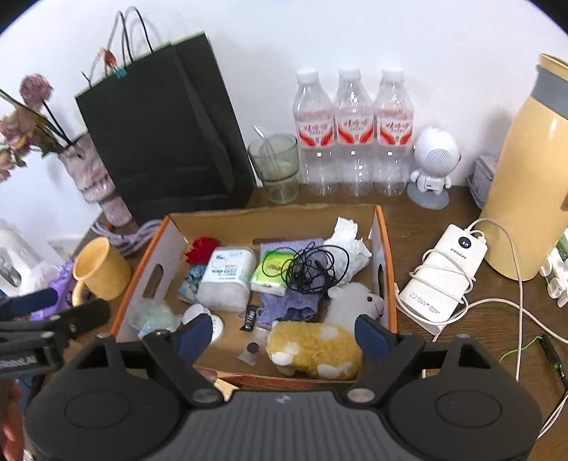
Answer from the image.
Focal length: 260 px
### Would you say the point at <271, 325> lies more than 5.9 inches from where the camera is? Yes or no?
Yes

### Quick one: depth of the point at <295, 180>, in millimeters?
456

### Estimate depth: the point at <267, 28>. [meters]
0.287

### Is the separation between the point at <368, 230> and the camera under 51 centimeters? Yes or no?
Yes

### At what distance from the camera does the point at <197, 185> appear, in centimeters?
41.7

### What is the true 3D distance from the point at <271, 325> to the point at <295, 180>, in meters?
0.262

